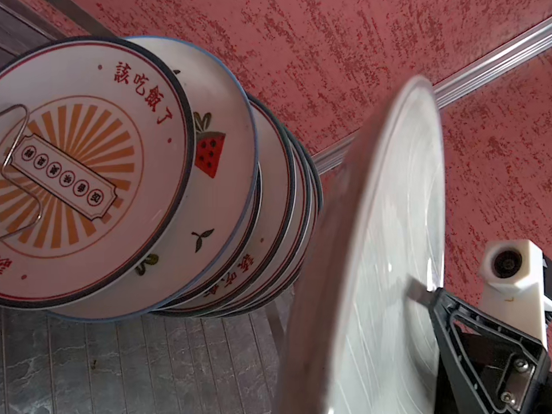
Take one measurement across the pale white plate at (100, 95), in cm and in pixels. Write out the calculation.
True size: about 17.7 cm
Edge pixels: (50, 307), (84, 38)
Size in the image = sqrt((84 - 50)^2 + (307 - 38)^2) = 271 px
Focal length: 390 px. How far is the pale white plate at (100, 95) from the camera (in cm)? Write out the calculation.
Distance = focal length * true size / size in the image = 390 * 17.7 / 271 = 25.5 cm
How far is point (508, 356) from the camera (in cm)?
21.1
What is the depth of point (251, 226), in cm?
30.0
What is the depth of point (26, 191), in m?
0.259
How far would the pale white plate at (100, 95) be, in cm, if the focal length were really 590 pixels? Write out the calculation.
Distance = focal length * true size / size in the image = 590 * 17.7 / 271 = 38.5 cm
